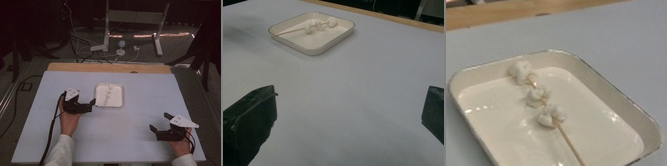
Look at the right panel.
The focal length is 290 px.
**Which of the skewer near column 576, row 156 and pixel column 644, row 71 is at the front, depth-wise?**
the skewer near column 576, row 156

**I need the actual distance from pixel column 537, row 161 to pixel column 492, row 50, not the on-screen one.**
16.1 centimetres

**Hey, which is nearer the camera, pixel column 492, row 50 or pixel column 543, row 8?**
pixel column 492, row 50

**Is it more than 40 centimetres from the camera to pixel column 537, row 161? Write 1 for yes and 0 for no.**
0

**Could you estimate how far pixel column 569, row 53 is from the camera?**
33.7 centimetres

**Check whether the distance from the camera to pixel column 556, row 61 exceeds 20 centimetres. Write 1 for yes and 0 for no.**
1

